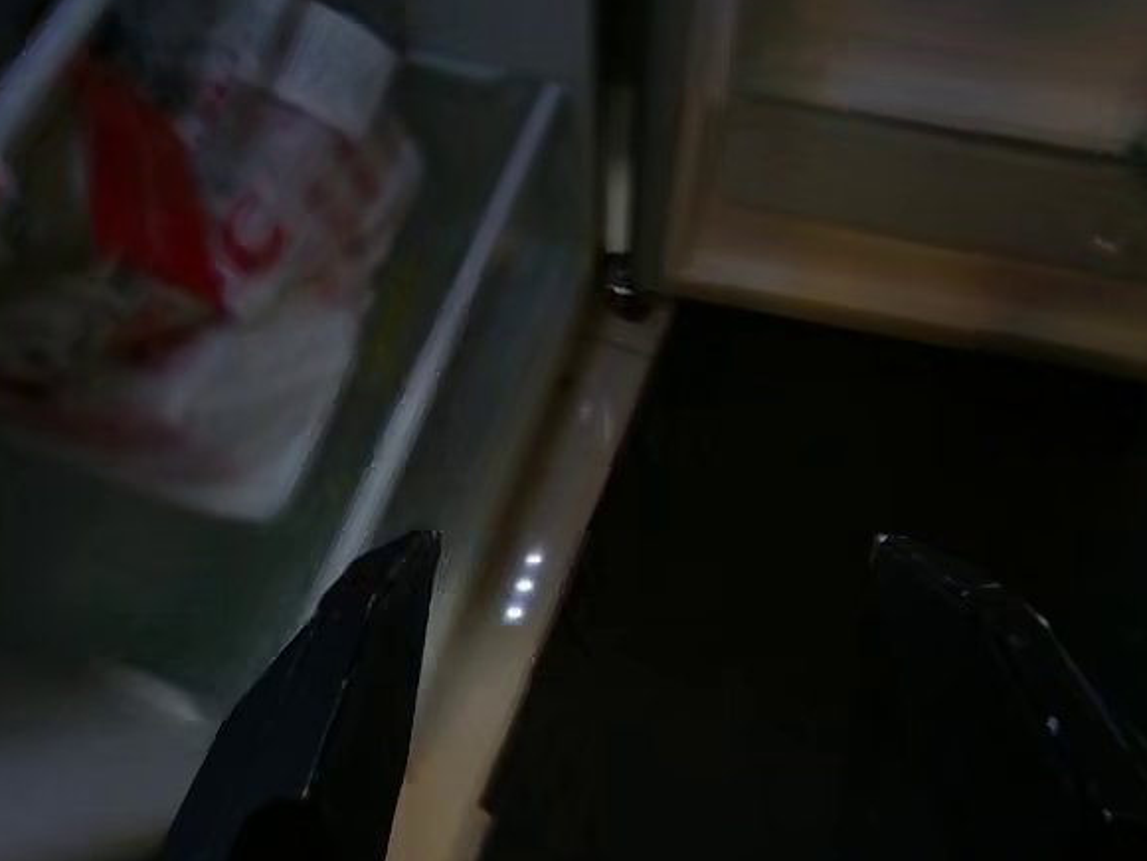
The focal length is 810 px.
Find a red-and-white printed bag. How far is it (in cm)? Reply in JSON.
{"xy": [151, 258], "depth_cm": 37.0}
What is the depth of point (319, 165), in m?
0.442
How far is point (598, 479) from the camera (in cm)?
76.9
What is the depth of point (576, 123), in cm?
57.1
